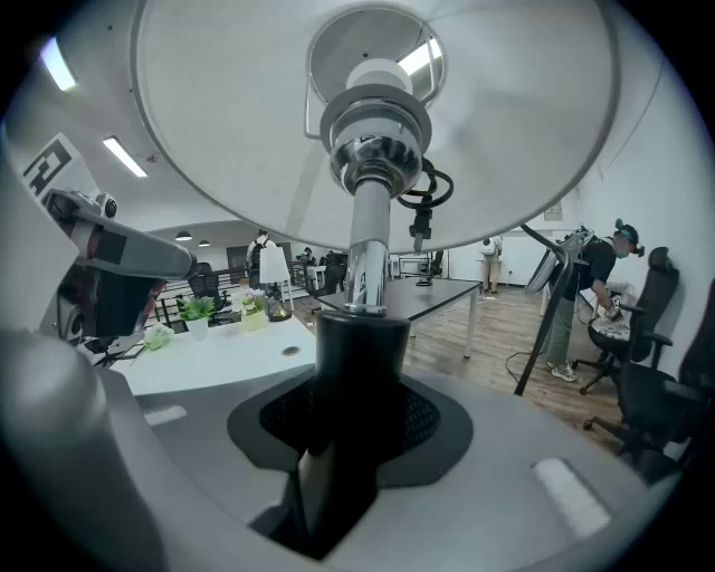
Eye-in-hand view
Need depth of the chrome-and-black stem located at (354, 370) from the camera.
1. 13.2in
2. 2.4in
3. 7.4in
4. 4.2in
2
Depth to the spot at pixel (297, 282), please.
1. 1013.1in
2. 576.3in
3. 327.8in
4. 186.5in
4
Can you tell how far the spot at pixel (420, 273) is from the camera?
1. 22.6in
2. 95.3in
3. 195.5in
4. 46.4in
3
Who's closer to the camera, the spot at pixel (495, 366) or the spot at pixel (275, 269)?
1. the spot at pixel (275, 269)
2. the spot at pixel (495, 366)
1
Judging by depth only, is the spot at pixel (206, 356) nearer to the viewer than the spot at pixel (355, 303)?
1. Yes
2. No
2
